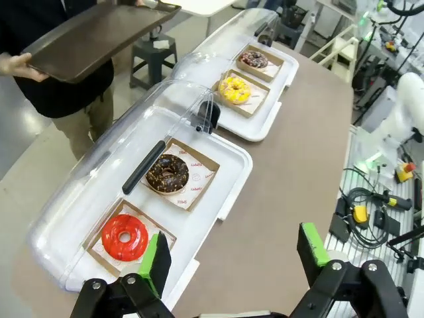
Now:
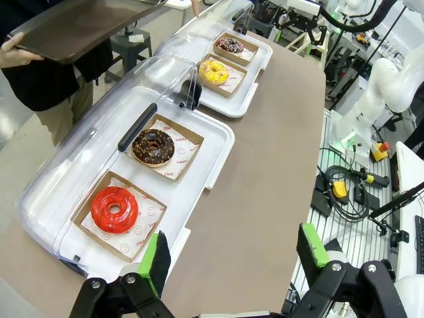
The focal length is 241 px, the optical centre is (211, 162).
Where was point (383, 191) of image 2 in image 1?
[405, 214]
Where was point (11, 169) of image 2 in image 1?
[33, 171]
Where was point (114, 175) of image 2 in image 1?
[126, 202]
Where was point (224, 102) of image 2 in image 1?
[244, 123]
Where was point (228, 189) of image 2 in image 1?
[242, 219]
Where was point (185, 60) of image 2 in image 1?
[200, 86]
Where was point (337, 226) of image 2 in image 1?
[354, 252]
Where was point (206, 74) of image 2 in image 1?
[226, 93]
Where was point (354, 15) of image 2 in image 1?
[383, 22]
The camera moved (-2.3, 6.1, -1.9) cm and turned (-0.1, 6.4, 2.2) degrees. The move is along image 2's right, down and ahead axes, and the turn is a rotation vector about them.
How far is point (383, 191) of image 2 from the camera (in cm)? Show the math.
Same point in image 1: (405, 214)
Lens distortion: too large to triangulate
Depth ~ 86.7 cm
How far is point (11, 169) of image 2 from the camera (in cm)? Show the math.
Same point in image 1: (33, 171)
Lens distortion: too large to triangulate
Depth ~ 117.2 cm
